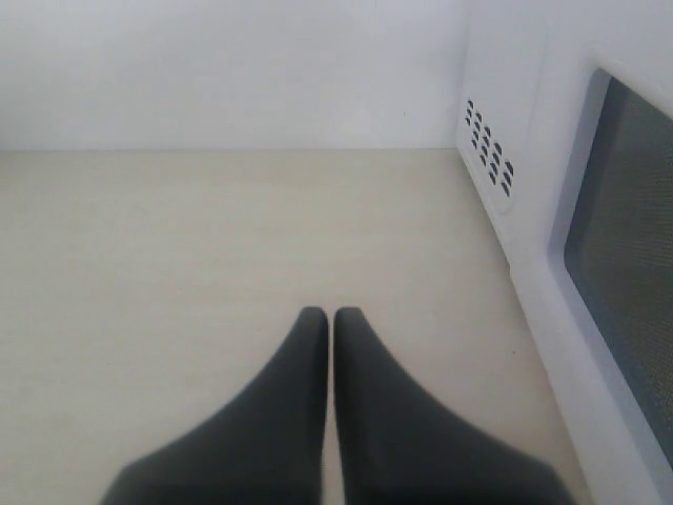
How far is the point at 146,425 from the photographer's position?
0.326 m

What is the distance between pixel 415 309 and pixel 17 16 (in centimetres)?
53.1

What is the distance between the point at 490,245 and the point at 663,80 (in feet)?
0.892

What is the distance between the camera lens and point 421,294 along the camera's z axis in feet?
1.407

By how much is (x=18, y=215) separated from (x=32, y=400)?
0.896ft

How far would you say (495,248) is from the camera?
481 mm

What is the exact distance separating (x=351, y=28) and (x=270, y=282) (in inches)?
12.14

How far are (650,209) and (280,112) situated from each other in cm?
46.4

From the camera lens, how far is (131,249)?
489mm

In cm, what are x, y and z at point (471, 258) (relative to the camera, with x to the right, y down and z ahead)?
(12.4, 2.6, 47.0)

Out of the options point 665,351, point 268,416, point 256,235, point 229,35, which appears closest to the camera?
point 268,416

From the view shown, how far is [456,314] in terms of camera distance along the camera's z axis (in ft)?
1.340

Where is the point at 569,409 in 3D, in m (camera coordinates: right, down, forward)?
(0.141, 0.109, 0.315)

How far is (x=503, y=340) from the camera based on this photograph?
383 millimetres

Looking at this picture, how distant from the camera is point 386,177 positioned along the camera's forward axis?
60.9cm

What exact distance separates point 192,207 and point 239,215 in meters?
0.054

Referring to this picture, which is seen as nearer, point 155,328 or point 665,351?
point 665,351

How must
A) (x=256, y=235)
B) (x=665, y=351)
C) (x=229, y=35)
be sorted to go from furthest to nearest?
(x=229, y=35)
(x=256, y=235)
(x=665, y=351)

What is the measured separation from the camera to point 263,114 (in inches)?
25.03

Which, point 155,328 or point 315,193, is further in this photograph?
point 315,193

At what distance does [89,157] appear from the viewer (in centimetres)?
66.6

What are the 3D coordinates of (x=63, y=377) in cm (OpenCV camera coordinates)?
(-18.7, 10.2, 36.0)

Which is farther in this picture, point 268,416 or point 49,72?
point 49,72
